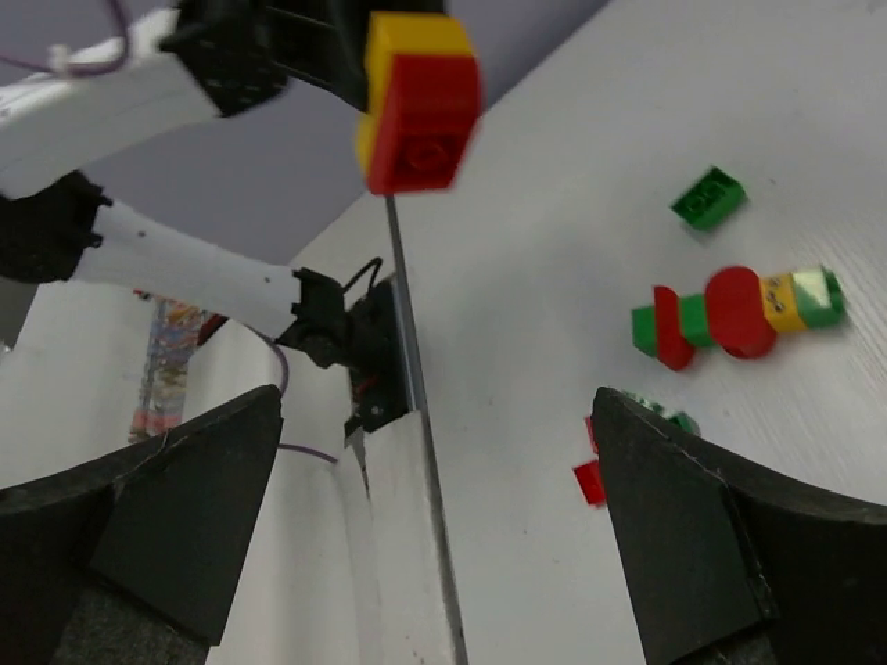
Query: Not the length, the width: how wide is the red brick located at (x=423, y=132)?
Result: 3.3 cm
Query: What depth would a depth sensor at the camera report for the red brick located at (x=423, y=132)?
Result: 19.2 cm
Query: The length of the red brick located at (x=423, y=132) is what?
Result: 5.4 cm
